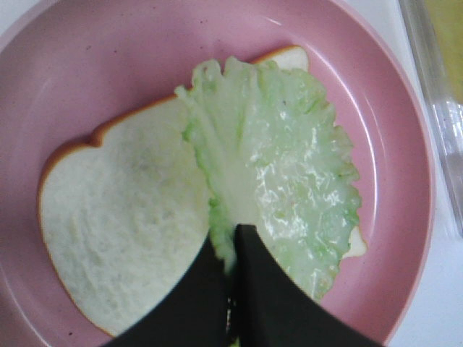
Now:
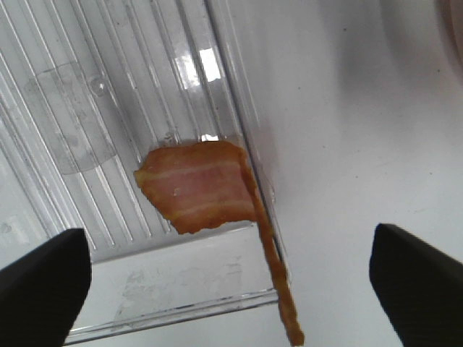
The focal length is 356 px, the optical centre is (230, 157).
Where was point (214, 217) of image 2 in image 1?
out of view
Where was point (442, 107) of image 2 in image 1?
out of view
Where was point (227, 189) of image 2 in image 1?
out of view
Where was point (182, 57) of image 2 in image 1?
out of view
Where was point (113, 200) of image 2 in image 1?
out of view
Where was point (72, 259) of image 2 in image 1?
on the gripper
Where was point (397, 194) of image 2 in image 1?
out of view
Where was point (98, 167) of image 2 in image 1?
out of view
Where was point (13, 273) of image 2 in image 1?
on the gripper
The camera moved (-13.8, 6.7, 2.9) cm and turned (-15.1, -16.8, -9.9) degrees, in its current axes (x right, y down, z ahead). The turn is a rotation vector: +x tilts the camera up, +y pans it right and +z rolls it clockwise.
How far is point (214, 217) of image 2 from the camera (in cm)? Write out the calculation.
Same point in image 1: out of view, so can't triangulate
Depth by eye ~ 18.7 cm
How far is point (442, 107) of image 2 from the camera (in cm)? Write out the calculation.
Same point in image 1: out of view, so can't triangulate
Depth by eye ~ 17.1 cm
